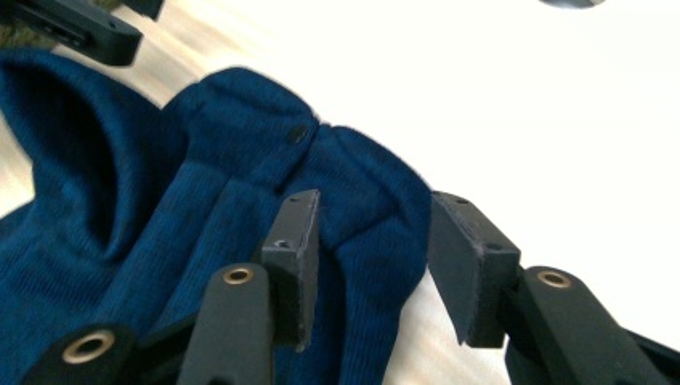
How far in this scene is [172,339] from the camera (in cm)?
6.2

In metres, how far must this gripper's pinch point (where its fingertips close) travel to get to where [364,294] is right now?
0.03

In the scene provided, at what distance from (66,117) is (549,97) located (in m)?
0.25

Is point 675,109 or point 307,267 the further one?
point 675,109

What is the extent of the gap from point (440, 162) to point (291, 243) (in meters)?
0.12

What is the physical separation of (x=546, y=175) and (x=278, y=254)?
14.9cm

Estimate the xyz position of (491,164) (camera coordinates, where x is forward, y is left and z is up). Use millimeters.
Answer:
(174, -76, 14)

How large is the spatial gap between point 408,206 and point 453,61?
0.11 m

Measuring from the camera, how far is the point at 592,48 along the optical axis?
0.656 feet

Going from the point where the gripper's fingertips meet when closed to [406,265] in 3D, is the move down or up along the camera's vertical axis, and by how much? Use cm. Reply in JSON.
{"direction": "down", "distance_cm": 2.3}

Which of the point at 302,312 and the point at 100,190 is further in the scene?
the point at 100,190

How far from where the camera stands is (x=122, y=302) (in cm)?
13.0

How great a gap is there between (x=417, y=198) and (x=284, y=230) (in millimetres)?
95

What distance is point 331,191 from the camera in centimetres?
16.5

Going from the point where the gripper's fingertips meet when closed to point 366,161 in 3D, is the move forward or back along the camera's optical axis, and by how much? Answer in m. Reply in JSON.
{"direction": "forward", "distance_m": 0.059}

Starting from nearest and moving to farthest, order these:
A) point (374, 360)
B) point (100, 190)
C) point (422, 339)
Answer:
point (374, 360)
point (422, 339)
point (100, 190)

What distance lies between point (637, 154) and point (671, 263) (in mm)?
53

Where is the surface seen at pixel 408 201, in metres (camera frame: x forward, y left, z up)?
(0.159, -0.031, -0.004)

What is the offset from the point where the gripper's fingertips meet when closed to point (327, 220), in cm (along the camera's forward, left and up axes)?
(3.5, 1.4, -0.5)

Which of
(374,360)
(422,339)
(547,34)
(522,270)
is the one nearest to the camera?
(522,270)

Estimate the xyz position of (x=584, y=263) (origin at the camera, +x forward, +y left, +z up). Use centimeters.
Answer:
(14.6, -10.4, -3.0)

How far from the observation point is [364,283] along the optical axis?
0.13m

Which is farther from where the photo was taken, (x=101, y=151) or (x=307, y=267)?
(x=101, y=151)

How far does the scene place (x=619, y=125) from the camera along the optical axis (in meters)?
0.17

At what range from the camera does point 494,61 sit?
0.676ft

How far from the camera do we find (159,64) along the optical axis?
0.814 feet

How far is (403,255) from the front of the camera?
0.462 feet
